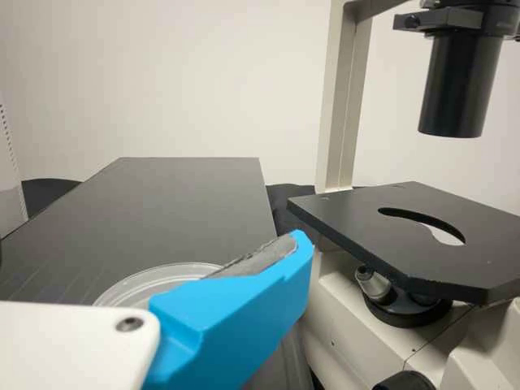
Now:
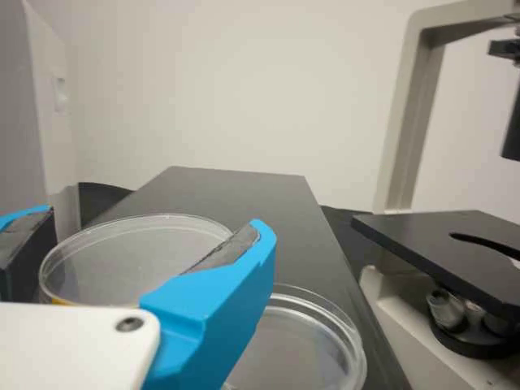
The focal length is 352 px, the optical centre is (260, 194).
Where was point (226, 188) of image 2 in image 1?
[172, 176]
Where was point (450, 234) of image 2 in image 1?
[379, 210]
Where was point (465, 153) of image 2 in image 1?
hidden
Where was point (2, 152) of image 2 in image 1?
out of view
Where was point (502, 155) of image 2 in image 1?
[420, 130]
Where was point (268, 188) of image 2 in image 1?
[216, 172]
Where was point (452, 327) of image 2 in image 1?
[380, 299]
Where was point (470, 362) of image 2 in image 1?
[398, 331]
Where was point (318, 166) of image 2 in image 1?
[278, 143]
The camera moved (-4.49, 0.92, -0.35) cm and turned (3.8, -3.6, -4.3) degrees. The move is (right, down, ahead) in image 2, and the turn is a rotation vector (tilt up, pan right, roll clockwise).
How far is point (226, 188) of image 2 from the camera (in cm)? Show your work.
In image 1: (172, 176)
Lens distortion: small
Corrected for the turn = (172, 176) rotated by (-3.8, 3.6, 4.3) degrees = (196, 194)
Parallax in x = 196 - 226 = -30 px
Pixels from centre = 196 - 260 = -64 px
Depth = (focal length * move right - pixels from centre * move ahead) / parallax = (352 * (-4.49) - (-64) * (-0.35)) / (-30) = (-1580.48 - 22.4) / (-30) = -1602.88 / (-30) = 53.4 cm
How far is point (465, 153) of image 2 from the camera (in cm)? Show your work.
In image 1: hidden, so can't triangulate
Depth: about 97.4 cm
